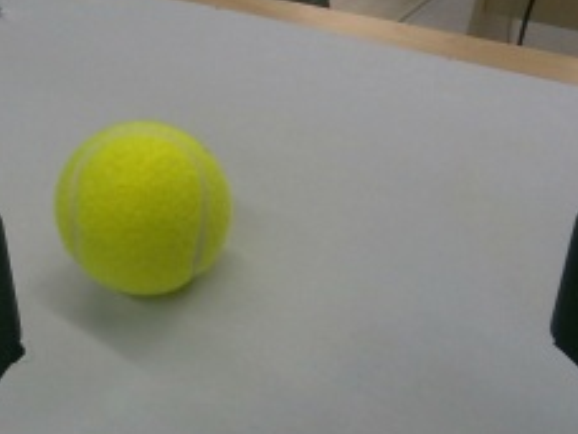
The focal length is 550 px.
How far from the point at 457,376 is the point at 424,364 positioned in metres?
0.012

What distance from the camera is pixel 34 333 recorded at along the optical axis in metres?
0.203

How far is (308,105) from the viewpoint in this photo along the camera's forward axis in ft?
1.152

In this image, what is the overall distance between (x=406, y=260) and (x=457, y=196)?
0.056 meters

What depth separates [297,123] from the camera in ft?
1.095

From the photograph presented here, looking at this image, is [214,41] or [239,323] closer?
[239,323]

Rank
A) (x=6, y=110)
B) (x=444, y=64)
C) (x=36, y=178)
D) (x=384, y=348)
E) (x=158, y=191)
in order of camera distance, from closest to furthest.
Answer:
(x=158, y=191)
(x=384, y=348)
(x=36, y=178)
(x=6, y=110)
(x=444, y=64)

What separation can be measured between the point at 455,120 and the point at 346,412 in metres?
0.211

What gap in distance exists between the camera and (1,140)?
0.312 metres

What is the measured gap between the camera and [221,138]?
31.8cm

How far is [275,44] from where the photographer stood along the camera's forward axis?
42.6 cm

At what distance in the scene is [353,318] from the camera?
0.215m

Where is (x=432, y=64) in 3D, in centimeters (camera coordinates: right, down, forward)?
(9.9, -10.6, 40.1)

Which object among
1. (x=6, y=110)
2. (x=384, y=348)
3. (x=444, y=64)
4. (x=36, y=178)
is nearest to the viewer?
(x=384, y=348)

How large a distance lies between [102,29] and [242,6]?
6.03 inches

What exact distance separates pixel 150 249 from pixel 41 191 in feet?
0.396

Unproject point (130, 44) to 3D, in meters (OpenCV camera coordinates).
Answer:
(-0.123, -0.133, 0.424)

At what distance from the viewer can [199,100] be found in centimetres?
35.3

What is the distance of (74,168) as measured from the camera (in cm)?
19.2

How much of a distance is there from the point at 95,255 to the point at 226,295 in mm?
58

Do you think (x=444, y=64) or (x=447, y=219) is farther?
(x=444, y=64)

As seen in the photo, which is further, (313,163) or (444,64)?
(444,64)

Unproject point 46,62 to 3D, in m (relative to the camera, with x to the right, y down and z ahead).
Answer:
(-0.177, -0.113, 0.394)
